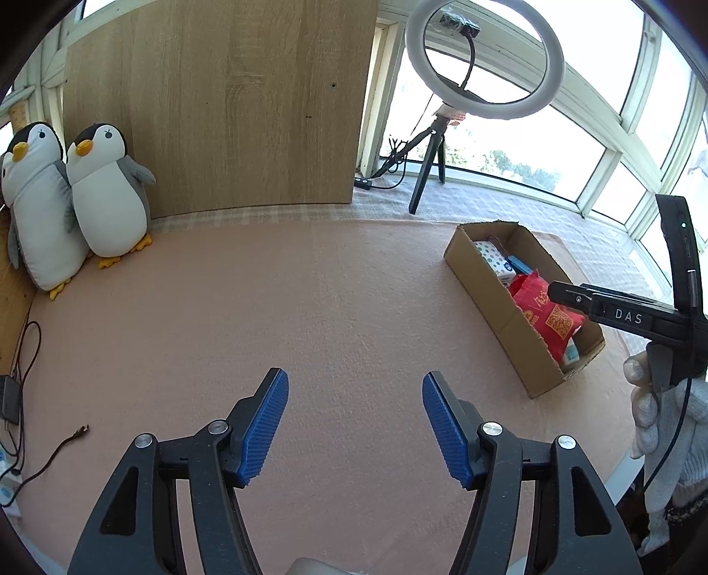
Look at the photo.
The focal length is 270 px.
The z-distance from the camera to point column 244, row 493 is 18.2 cm.
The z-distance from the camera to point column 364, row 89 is 32.4 cm.
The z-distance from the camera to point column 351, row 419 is 24.4 cm.
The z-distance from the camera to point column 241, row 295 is 30.8 cm.
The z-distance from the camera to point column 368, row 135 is 46.2 cm.
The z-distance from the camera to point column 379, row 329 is 31.1 cm.
